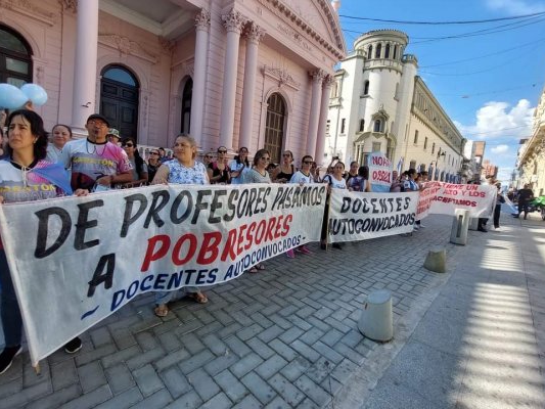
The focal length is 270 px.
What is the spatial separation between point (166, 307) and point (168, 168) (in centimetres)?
152

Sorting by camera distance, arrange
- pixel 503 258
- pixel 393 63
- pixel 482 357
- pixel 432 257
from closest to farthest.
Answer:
1. pixel 482 357
2. pixel 432 257
3. pixel 503 258
4. pixel 393 63

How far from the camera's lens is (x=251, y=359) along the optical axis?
2.35 m

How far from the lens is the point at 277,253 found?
4.03 meters

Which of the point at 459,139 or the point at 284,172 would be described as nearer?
the point at 284,172

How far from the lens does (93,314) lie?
2.08m

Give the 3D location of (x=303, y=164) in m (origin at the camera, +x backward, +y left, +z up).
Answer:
(-4.90, -0.56, 0.74)

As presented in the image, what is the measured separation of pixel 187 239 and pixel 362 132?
3053cm

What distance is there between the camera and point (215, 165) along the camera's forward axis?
17.8 ft

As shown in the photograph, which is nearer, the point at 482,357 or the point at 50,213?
the point at 50,213

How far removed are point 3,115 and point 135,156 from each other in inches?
76.4

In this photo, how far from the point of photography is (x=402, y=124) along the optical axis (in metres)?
30.6

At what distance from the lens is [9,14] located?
7435 mm

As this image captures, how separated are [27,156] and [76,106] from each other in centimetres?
634

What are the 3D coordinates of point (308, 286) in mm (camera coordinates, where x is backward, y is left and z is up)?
(-3856, -517, -1185)

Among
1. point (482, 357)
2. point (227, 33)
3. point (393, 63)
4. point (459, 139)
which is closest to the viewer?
point (482, 357)

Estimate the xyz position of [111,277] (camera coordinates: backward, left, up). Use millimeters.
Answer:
(-2180, 1307, -596)

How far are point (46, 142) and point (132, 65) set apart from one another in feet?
33.0

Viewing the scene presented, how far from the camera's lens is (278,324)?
289 centimetres

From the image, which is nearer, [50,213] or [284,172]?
[50,213]

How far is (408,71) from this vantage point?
30.2 meters

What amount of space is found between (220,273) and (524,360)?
3.15 metres

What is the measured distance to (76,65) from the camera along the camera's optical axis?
271 inches
